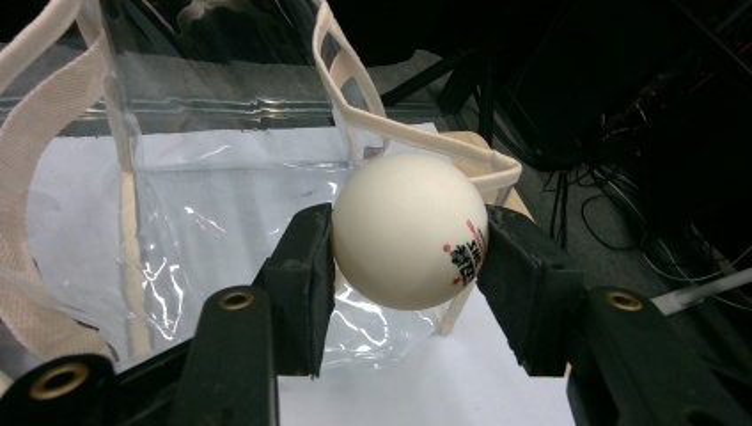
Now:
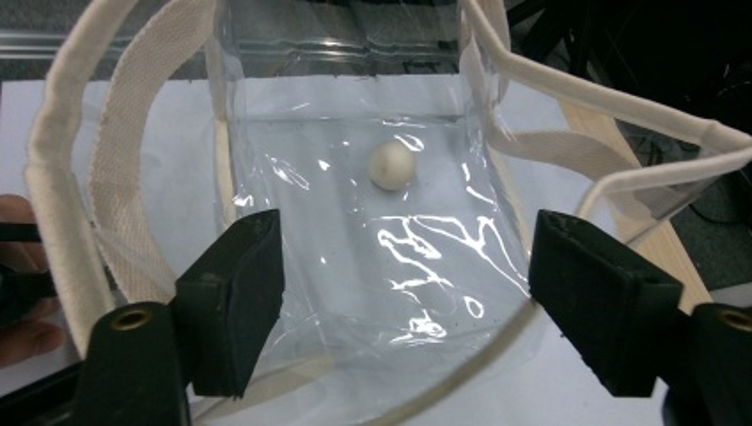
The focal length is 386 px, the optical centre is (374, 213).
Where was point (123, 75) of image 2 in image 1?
[11, 128]
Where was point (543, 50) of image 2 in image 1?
[457, 103]
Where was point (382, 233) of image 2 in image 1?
hidden
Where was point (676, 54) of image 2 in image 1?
[563, 106]
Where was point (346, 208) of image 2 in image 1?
[252, 246]
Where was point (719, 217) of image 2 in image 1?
[618, 244]
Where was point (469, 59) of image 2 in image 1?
[335, 113]
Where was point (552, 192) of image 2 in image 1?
hidden
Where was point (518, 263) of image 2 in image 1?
hidden
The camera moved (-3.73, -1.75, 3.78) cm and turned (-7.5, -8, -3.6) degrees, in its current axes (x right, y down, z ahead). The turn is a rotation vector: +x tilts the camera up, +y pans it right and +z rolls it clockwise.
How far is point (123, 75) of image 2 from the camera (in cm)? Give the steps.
Match in image 1: (11, 128)
Lens distortion: small
Without the rotation = (11, 128) rotated by (7.5, 8, 3.6) degrees = (97, 66)
Disparity in x = 97 − 123 = -26 px
Pixels from centre = 97 − 374 = -277 px
Depth = (focal length × move right − pixels from centre × move ahead) ÷ disparity = (386 × (-3.73) − (-277) × 3.78) ÷ (-26) = (-1439.78 − (-1047.06)) ÷ (-26) = -392.72 ÷ (-26) = 15.1 cm
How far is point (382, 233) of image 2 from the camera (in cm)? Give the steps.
Match in image 1: hidden, so can't triangulate
Depth ≈ 31.3 cm
